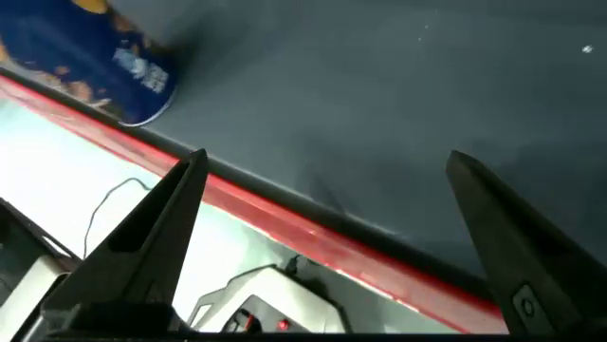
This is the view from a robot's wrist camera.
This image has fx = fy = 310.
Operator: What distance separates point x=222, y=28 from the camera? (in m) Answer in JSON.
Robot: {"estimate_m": 0.250}
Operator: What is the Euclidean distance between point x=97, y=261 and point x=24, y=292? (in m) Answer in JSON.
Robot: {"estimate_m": 0.482}
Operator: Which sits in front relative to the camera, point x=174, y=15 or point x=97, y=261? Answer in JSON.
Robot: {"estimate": "point x=97, y=261"}
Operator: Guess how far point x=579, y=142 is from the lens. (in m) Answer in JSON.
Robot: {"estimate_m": 0.143}
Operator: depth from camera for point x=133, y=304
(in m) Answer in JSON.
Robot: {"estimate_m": 0.065}
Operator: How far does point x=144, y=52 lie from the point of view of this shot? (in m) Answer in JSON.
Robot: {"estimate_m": 0.214}
